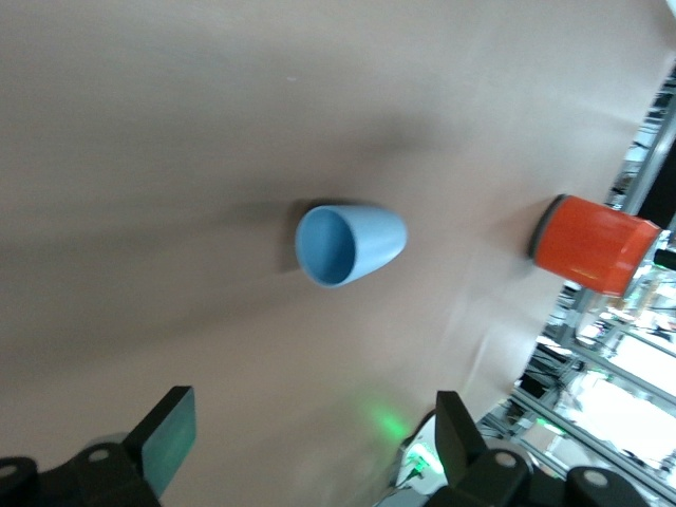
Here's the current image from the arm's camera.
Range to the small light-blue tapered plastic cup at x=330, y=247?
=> ~42.2 cm.
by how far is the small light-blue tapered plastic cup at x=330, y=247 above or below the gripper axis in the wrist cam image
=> Up by 5.0 cm.
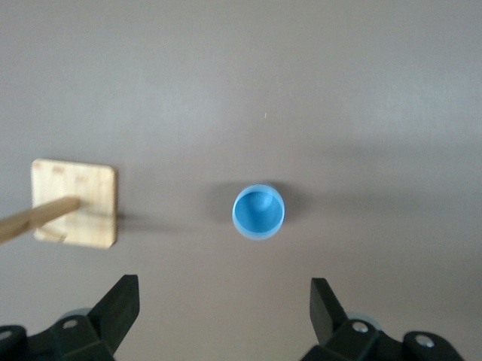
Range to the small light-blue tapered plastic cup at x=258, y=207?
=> ~54.3 cm.
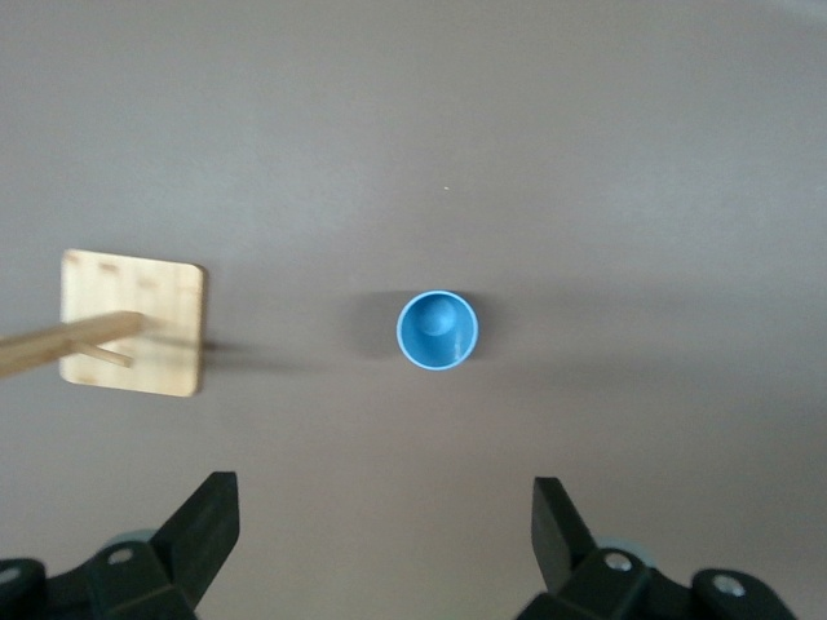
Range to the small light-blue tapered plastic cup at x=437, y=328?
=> ~59.4 cm.
